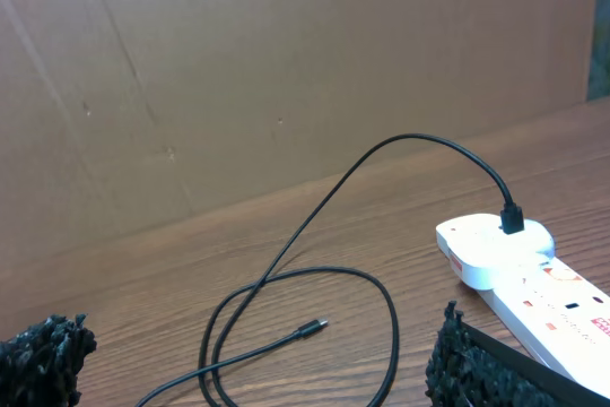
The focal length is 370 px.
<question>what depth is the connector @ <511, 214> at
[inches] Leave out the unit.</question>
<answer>10.9</answer>
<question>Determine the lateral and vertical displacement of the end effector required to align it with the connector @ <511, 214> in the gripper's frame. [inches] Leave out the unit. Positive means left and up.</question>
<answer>[-7.4, -2.0]</answer>
